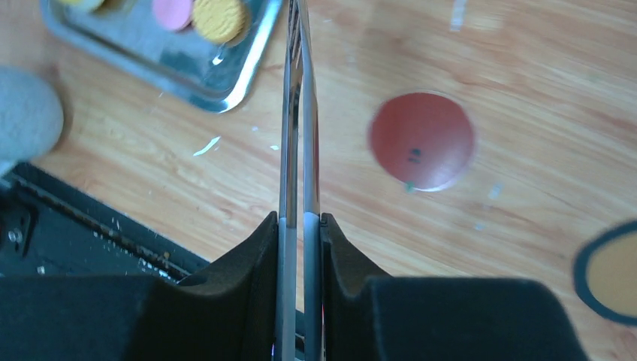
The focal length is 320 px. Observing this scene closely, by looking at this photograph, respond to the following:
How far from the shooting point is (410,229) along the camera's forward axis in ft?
0.92

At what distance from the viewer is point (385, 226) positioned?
0.28 metres

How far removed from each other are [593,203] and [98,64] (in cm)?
47.6

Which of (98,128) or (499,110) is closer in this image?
(499,110)

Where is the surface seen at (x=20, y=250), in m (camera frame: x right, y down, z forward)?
(-0.361, 0.088, 0.392)

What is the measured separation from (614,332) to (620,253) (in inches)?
2.51

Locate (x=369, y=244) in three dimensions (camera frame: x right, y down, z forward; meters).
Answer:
(0.048, 0.059, 0.290)

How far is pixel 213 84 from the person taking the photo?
0.31m

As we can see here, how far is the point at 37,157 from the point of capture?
14.92 inches

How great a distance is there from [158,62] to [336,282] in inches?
12.97

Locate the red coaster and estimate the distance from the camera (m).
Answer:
(422,141), 0.269 m

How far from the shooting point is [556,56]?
0.781 ft

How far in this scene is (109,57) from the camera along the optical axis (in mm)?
328

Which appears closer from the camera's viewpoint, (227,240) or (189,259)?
(227,240)

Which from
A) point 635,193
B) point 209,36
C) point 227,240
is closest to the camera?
point 635,193

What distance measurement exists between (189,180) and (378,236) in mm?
195

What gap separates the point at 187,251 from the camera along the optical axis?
0.35 metres

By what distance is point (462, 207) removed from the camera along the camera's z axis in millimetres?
267
